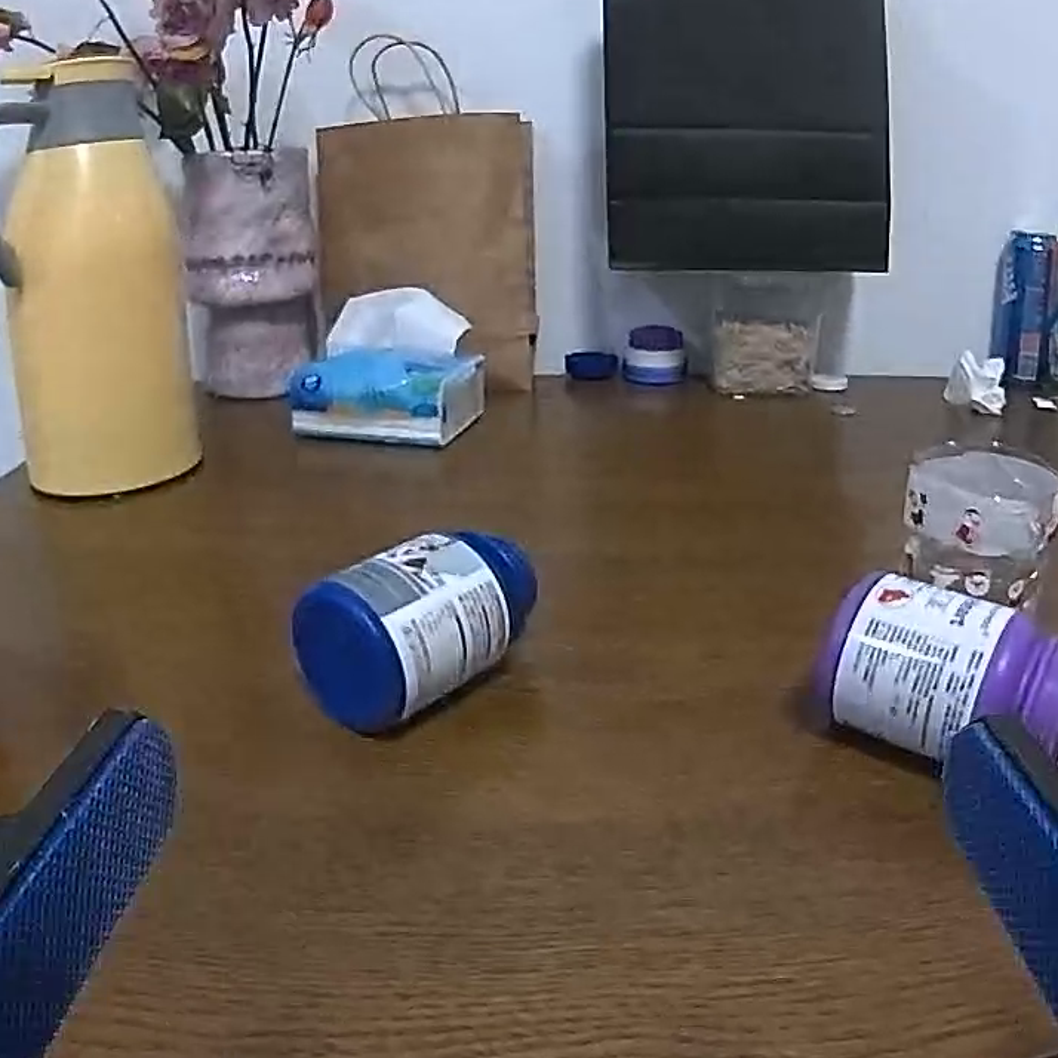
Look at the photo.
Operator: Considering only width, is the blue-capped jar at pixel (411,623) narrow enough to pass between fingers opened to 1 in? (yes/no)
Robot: No
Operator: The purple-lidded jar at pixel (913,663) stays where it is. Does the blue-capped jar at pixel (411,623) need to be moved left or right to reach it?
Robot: Right
